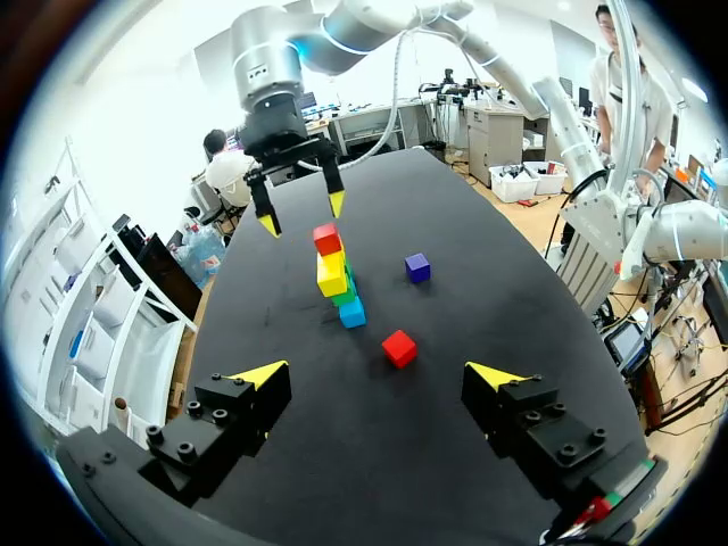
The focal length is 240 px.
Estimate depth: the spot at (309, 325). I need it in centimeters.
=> 35.6
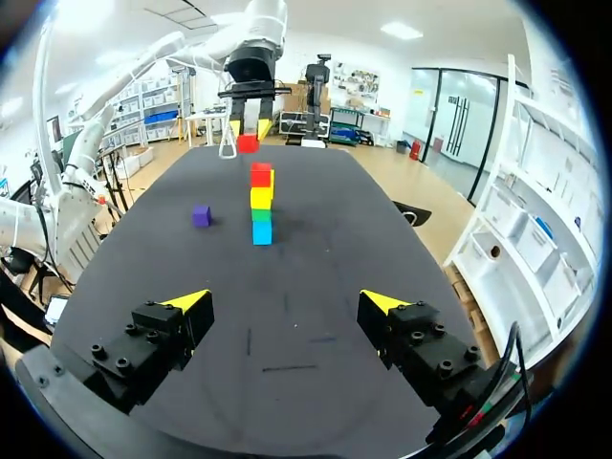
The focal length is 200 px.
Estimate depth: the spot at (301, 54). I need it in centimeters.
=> 336.7
